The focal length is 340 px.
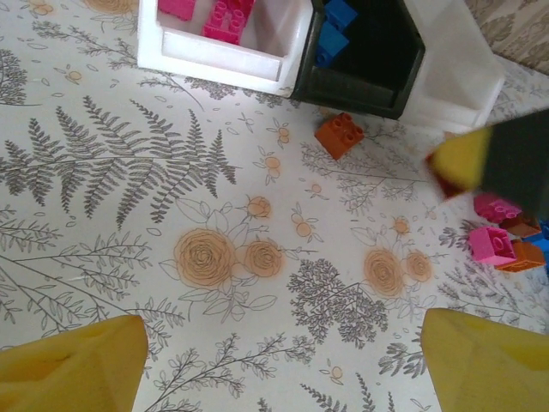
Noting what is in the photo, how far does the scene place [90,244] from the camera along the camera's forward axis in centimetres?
19.4

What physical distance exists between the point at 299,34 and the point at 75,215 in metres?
0.206

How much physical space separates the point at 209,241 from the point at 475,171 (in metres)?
0.165

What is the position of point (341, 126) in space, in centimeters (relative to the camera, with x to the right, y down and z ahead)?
(5.7, -7.1, 29.7)

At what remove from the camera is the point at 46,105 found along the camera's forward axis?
0.716 feet

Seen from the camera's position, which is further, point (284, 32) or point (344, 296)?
point (284, 32)

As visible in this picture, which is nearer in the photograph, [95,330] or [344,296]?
[95,330]

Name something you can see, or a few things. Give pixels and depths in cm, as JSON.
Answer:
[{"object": "black bin", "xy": [352, 93], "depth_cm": 30.2}, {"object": "loose orange brick", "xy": [341, 136], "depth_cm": 29.6}]

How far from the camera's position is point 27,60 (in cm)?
22.6

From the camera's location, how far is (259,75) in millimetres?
266

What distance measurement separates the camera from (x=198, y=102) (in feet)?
0.889

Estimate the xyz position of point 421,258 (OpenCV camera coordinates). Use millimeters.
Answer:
(130, 47, 299)

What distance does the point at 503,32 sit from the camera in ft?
1.884

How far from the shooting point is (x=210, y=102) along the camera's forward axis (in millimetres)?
277

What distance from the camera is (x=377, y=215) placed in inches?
11.81

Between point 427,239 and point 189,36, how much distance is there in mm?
266

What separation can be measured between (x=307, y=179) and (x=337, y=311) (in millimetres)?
108

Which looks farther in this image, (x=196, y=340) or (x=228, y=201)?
(x=228, y=201)
